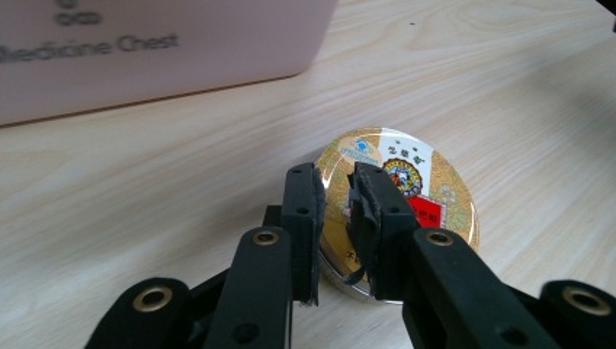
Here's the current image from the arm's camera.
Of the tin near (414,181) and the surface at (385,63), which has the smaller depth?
The tin near (414,181)
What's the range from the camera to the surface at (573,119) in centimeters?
Approx. 21.9 centimeters
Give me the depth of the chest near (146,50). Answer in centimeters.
Approx. 11.4 centimeters
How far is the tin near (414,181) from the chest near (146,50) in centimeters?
Approx. 10.8 centimeters
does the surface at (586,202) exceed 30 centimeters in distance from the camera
No
